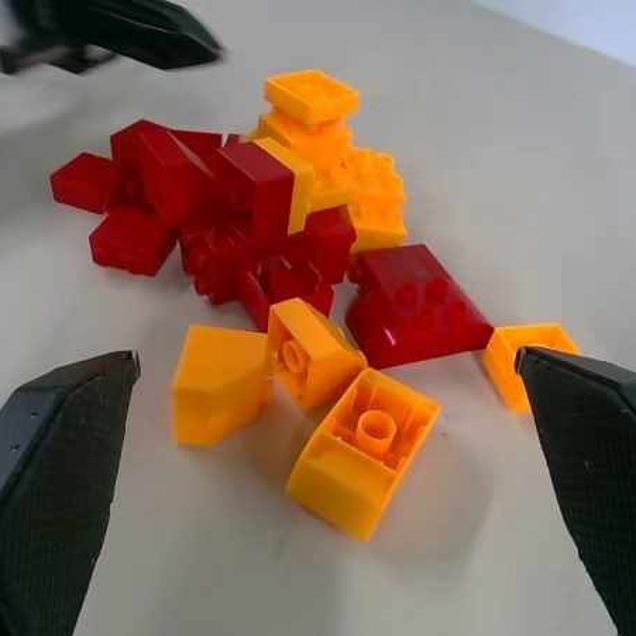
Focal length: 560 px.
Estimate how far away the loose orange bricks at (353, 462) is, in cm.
19.1
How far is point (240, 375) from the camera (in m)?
0.177
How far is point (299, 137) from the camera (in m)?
0.237
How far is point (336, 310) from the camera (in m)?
0.250
